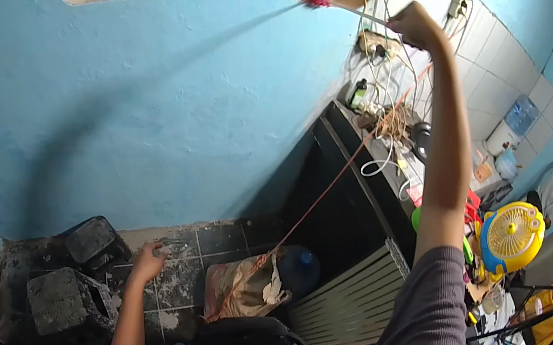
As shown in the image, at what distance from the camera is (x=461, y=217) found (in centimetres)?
30.3

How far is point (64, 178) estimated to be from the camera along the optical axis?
0.945m

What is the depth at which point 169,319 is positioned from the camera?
4.005ft

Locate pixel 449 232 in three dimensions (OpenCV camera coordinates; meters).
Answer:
(0.229, 0.073, 0.294)

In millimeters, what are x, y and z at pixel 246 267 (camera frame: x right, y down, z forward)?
(-133, 452, 1232)

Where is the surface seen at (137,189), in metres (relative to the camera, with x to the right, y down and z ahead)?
(-0.668, 0.078, 1.182)

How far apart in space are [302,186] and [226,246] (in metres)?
0.592

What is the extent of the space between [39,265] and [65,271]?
0.626m

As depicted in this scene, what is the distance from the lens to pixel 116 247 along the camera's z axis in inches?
51.58

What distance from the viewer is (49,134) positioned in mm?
740

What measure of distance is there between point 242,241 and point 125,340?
128.0 centimetres

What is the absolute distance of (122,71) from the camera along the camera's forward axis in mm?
711

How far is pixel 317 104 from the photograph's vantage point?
1114 mm

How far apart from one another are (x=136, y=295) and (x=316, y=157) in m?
0.999

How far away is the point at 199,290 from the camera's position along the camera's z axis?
137.3 cm

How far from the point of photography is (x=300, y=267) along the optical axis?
121.3cm
